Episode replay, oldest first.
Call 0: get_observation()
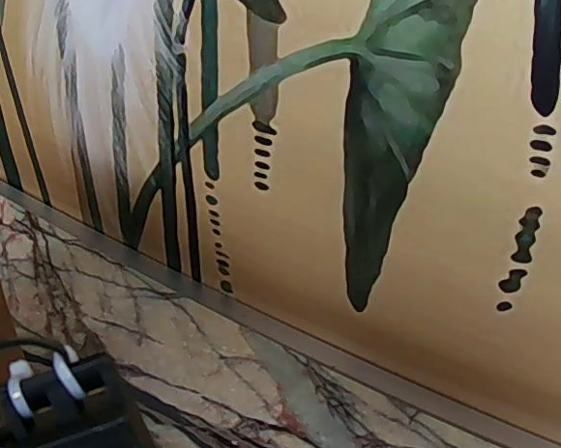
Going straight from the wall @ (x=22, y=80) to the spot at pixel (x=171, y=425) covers 35.8 centimeters.
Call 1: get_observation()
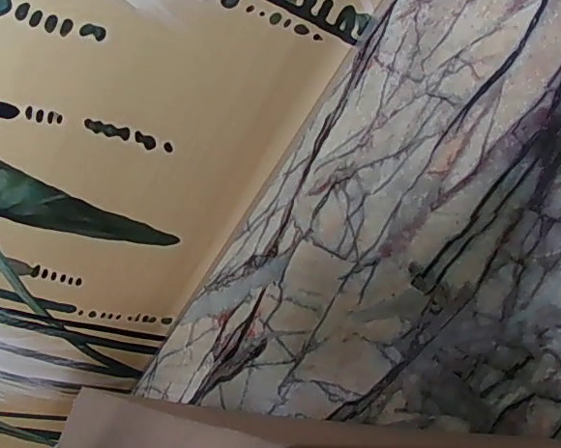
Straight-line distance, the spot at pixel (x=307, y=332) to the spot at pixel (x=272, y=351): 4.9 centimeters.
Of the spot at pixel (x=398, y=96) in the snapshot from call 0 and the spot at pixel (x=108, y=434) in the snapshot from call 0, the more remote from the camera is the spot at pixel (x=398, y=96) in the snapshot from call 0.
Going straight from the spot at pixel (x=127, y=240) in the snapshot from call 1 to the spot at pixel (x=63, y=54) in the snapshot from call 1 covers 21.2 centimeters.
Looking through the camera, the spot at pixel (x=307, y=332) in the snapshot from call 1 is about 47.3 centimeters away.
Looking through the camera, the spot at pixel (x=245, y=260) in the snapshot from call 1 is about 58.2 centimeters away.
